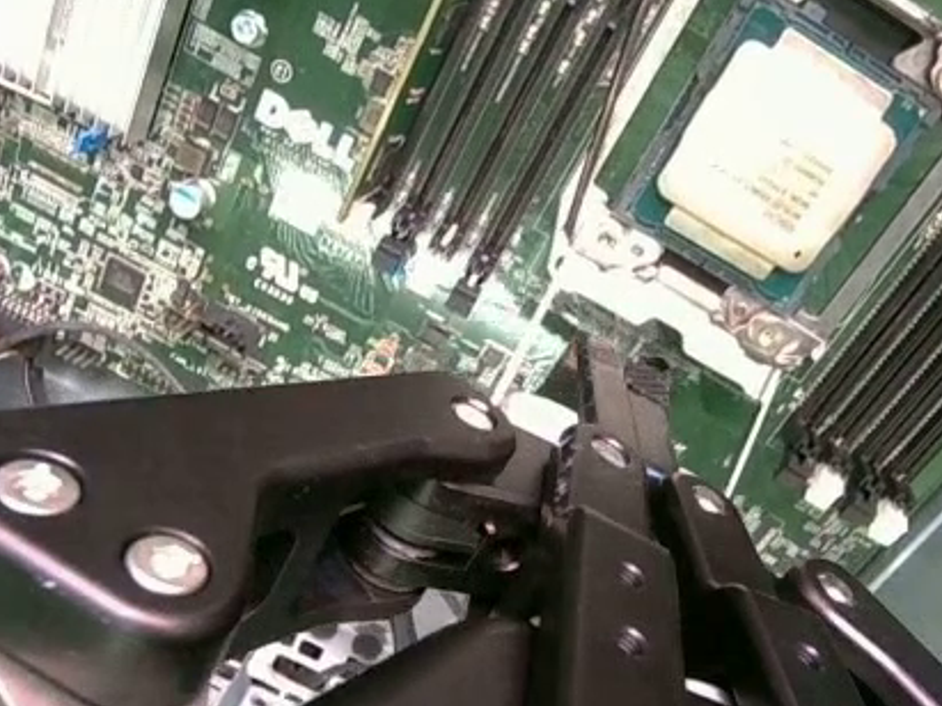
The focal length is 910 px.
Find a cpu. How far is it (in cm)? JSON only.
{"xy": [794, 150], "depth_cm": 20.2}
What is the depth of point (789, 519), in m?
0.258
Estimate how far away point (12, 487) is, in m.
0.068
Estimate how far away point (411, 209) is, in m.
0.221
